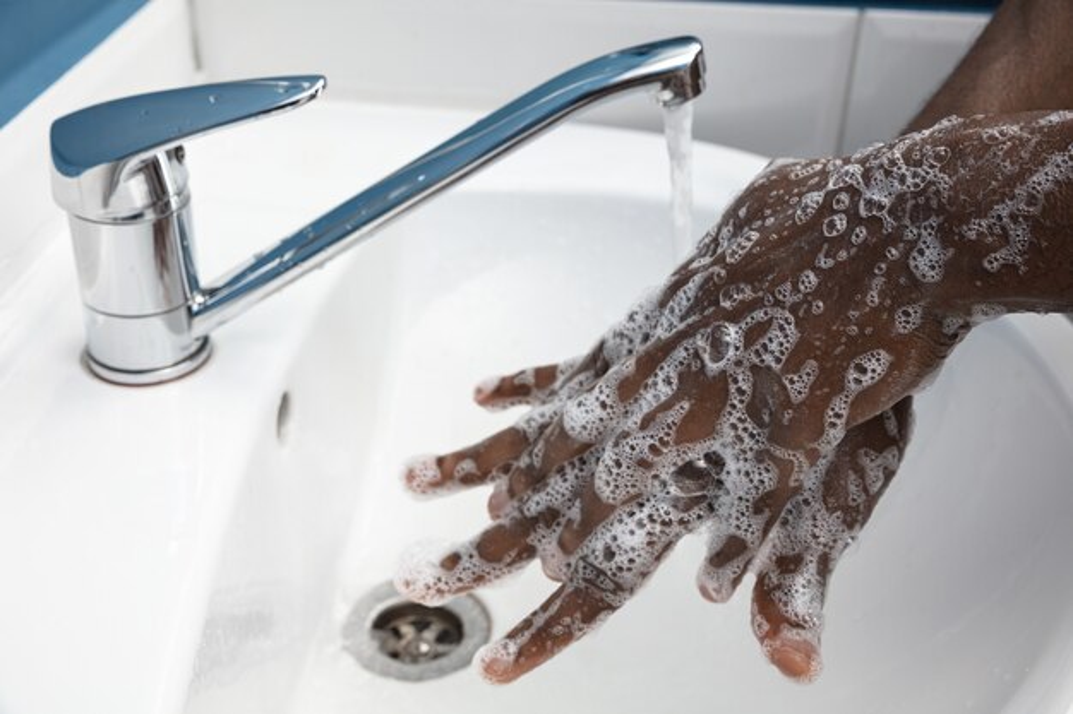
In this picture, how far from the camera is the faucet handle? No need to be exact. 0.72 m
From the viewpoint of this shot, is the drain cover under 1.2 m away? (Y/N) Y
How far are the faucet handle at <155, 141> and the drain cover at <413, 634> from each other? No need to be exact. 0.26 m
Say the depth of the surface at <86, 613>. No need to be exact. 0.69 m
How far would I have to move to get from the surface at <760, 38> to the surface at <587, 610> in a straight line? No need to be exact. 0.40 m
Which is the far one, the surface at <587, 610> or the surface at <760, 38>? the surface at <760, 38>
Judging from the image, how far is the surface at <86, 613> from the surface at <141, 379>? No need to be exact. 0.13 m
